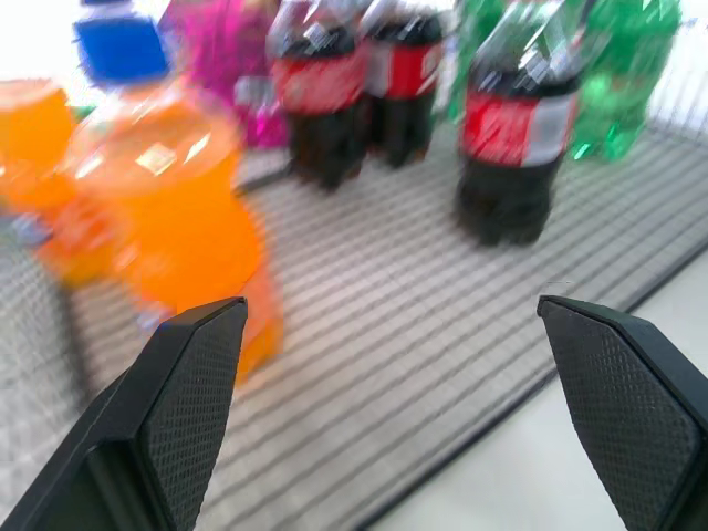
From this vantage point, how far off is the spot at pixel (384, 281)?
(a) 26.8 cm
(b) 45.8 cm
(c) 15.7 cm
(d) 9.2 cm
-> (a)
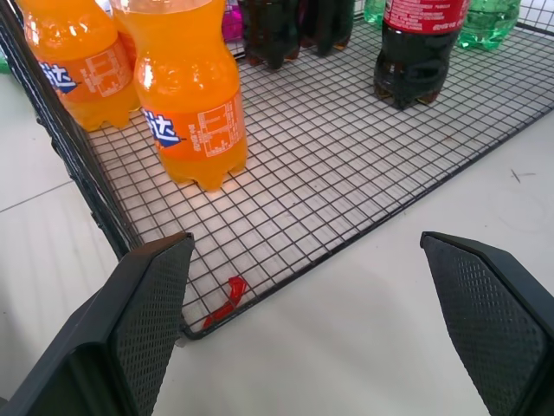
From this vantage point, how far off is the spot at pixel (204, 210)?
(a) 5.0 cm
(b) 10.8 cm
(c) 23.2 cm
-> (c)
